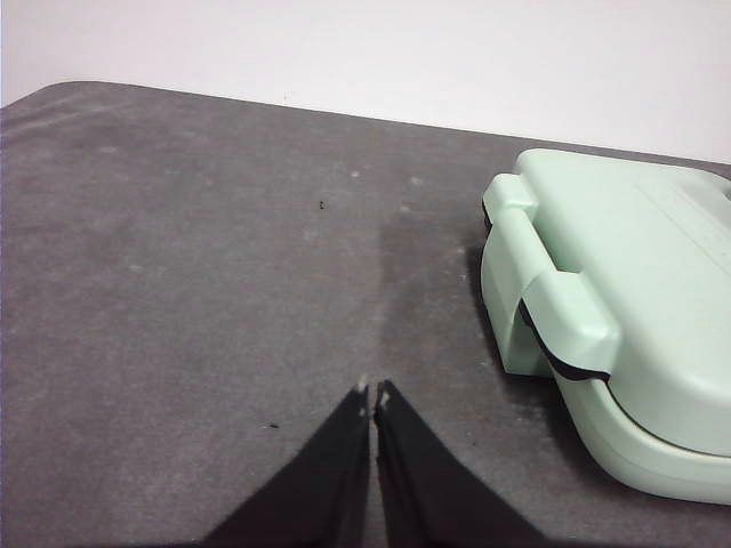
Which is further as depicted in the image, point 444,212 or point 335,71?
point 335,71

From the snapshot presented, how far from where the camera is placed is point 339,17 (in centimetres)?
62.4

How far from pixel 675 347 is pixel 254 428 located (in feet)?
0.618

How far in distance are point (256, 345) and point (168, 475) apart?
0.292ft

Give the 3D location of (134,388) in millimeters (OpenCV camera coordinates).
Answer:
(-120, 57, 261)

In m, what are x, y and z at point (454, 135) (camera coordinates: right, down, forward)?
(0.103, -0.180, 0.669)

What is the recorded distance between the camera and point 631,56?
2.159 ft

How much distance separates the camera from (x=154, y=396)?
259mm

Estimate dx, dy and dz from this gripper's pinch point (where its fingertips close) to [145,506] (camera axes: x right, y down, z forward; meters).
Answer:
(-0.094, 0.065, 0.089)

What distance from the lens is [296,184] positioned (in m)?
0.485

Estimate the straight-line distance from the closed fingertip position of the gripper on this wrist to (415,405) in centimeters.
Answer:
16.0

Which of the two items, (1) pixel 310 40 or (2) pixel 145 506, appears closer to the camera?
(2) pixel 145 506

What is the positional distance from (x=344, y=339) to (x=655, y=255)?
0.175 m

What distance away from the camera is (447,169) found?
0.569m

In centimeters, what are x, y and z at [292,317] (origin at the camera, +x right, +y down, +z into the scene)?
(-5.1, 2.7, 32.3)

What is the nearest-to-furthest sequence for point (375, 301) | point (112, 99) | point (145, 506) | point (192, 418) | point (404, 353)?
point (145, 506) < point (192, 418) < point (404, 353) < point (375, 301) < point (112, 99)

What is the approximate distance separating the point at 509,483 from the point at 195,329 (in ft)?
0.620

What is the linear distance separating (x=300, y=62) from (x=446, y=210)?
0.310 metres

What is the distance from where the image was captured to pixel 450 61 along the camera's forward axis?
0.654m

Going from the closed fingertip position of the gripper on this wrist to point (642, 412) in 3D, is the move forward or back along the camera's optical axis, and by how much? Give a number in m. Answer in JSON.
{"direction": "forward", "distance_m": 0.085}

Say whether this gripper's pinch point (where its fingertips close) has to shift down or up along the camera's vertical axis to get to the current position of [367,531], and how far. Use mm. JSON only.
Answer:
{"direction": "down", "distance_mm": 78}

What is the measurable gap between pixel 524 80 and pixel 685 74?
8.24 inches

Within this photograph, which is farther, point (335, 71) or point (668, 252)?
point (335, 71)

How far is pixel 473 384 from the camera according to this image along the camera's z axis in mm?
295

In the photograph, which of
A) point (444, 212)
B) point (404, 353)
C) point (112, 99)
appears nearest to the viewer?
point (404, 353)

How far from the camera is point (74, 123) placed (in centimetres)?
53.7

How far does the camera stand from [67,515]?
0.205 metres
